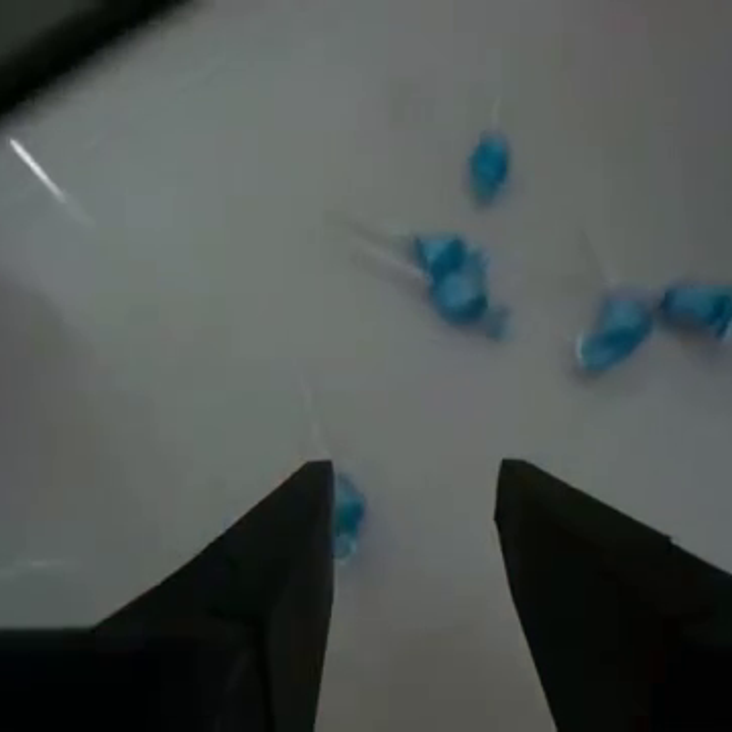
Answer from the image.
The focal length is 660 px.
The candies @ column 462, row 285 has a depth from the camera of 12.0 in.
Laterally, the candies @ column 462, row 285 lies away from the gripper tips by 1.4 in to the right.
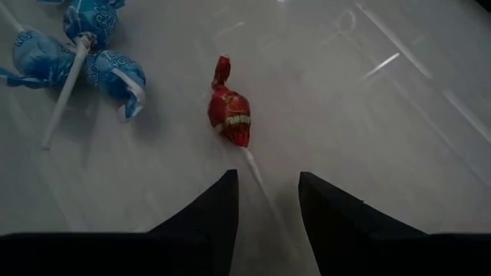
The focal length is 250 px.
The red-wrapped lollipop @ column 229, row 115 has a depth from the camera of 4.2 in.
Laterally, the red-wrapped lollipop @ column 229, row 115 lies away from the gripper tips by 0.7 in to the left.
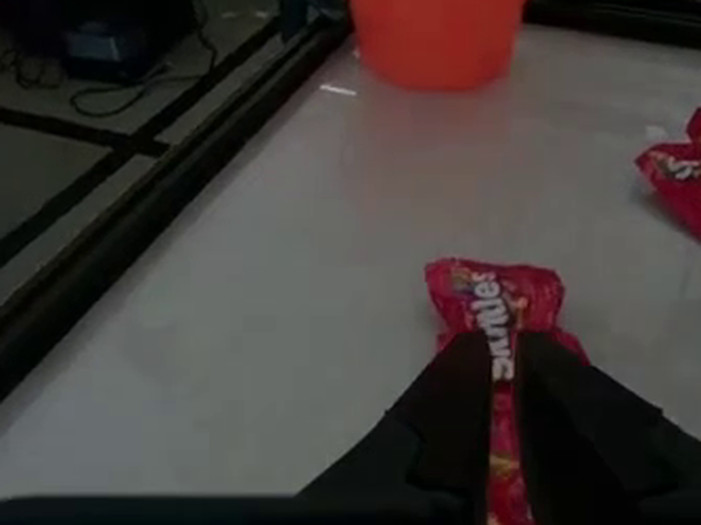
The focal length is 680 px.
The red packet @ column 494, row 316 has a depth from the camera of 11.0 in.
